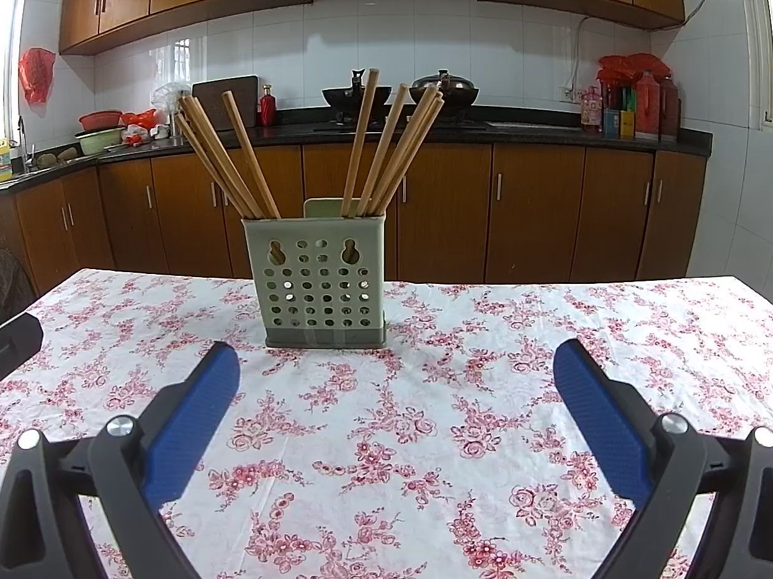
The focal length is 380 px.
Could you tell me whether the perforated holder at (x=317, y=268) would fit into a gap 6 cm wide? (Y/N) N
